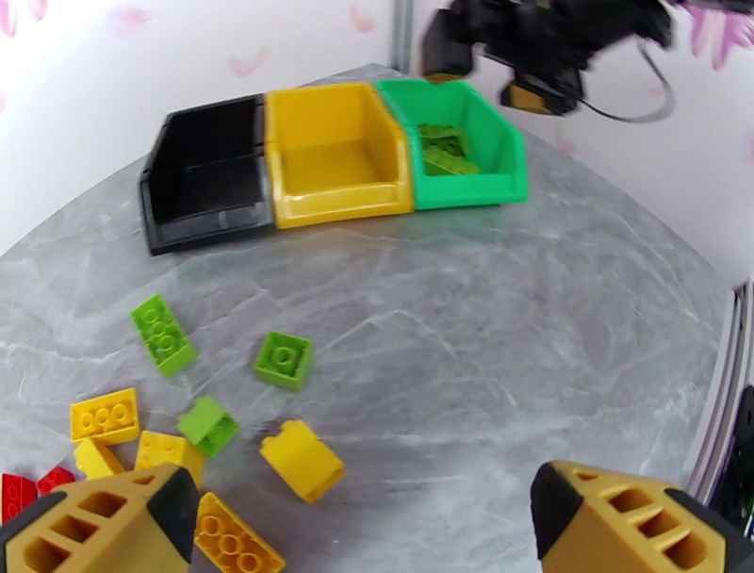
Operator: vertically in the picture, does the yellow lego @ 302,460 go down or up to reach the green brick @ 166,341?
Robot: Up.
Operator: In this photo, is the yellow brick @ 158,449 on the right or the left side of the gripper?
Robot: Left.
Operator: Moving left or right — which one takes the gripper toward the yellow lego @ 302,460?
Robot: Left.
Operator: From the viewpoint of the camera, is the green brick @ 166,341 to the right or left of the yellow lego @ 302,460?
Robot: Left.
